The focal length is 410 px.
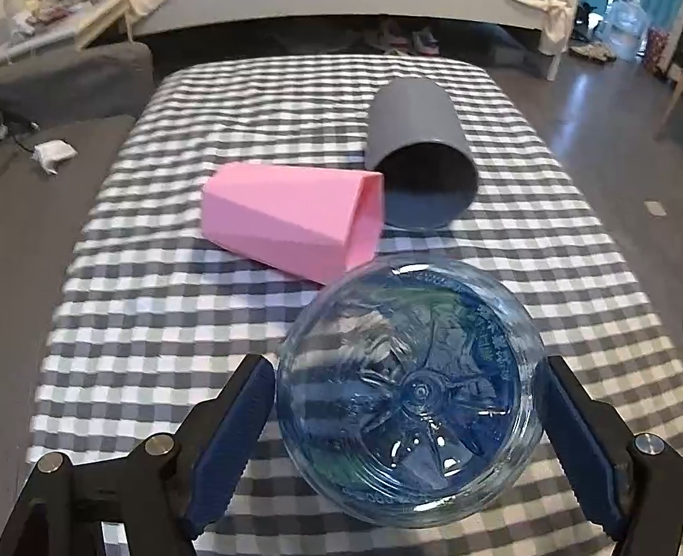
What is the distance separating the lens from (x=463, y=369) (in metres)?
0.111

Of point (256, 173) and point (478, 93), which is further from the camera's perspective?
point (478, 93)

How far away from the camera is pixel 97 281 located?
241mm

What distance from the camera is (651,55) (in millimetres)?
1897

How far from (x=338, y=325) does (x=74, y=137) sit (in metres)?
0.890

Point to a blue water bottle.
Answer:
(408,397)

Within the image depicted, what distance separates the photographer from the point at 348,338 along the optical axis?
0.383ft

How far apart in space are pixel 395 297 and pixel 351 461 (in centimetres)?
4.8

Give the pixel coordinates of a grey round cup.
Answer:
[418,155]

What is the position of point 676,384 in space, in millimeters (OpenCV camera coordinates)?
(204, 72, 189)

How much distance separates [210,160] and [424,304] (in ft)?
0.856

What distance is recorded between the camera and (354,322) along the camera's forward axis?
0.387 feet

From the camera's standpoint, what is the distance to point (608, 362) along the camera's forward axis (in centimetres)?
20.4

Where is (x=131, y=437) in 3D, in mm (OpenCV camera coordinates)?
(-110, 82, 182)

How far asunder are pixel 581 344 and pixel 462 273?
149mm

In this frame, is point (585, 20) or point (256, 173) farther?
point (585, 20)

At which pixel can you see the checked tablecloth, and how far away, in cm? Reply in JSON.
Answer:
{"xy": [149, 330], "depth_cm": 22.2}

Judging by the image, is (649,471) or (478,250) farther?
(478,250)

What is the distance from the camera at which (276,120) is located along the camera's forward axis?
358 mm

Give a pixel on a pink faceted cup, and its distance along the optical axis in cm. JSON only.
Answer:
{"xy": [290, 225], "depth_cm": 20.5}

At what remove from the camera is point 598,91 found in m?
1.602
